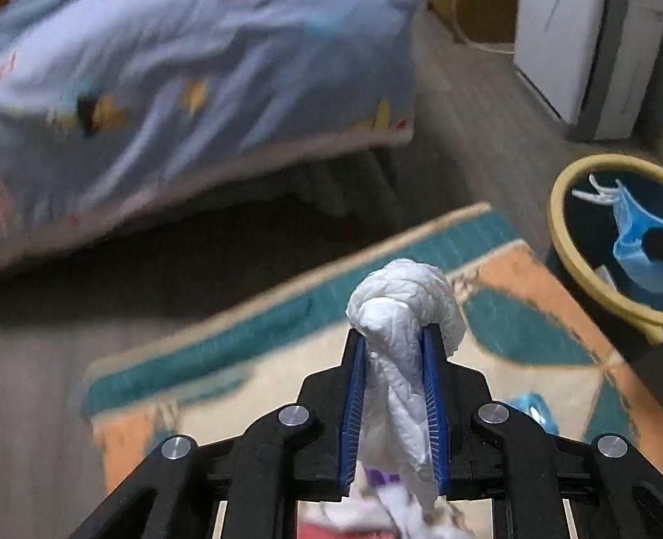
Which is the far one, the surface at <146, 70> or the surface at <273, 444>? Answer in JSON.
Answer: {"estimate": "surface at <146, 70>"}
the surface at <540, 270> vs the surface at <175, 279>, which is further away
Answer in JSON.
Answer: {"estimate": "surface at <175, 279>"}
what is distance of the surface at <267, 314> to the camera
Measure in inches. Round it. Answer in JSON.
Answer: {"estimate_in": 15}
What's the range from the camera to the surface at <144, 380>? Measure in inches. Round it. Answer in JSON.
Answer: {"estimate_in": 15}
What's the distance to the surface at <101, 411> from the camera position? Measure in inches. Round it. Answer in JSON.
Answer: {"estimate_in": 14}
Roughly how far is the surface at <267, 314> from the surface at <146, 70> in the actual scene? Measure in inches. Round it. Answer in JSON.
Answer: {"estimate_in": 14}
